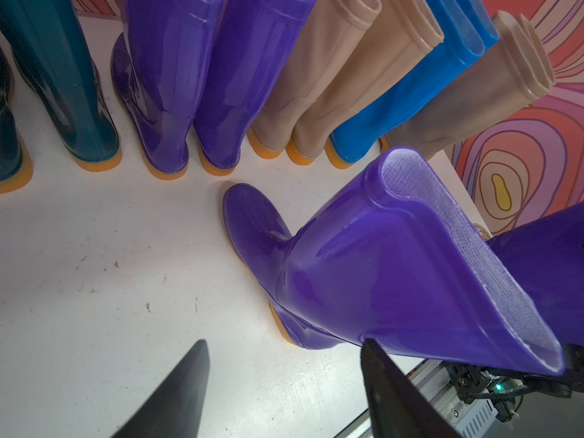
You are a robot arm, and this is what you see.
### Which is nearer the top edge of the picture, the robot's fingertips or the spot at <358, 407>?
The robot's fingertips

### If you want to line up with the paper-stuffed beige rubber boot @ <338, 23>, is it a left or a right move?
Right

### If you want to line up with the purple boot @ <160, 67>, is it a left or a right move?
Left

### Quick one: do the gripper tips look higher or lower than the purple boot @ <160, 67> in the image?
Lower

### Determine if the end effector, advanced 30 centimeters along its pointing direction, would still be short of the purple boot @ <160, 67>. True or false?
False

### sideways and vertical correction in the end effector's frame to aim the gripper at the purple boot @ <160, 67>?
Left by 0.096 meters, up by 0.098 meters

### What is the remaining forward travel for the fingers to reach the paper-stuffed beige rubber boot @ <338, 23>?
Around 0.227 meters

